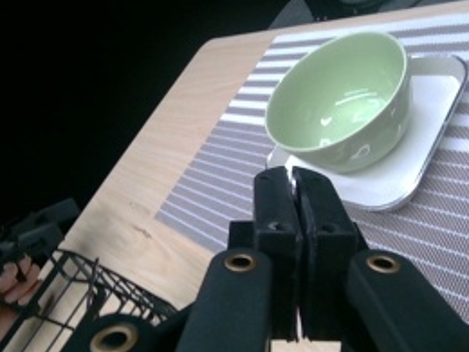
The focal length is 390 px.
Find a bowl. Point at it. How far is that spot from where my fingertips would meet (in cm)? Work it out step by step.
Where the fingertips would meet: pixel (279, 192), depth ≈ 11.2 cm
Bowl: pixel (338, 112), depth ≈ 36.2 cm
Ahead = object depth − fingertip depth = 36.2 − 11.2 = 25.0 cm
Right of the fingertips ≈ 7.4 cm
Down from the fingertips ≈ -5.9 cm
Total distance = √(ahead² + right² + down²) = √(25.0² + 7.4² + (-5.9)²) = 26.7 cm
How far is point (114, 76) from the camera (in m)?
1.20
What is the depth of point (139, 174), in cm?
56.8
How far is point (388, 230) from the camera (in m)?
0.28
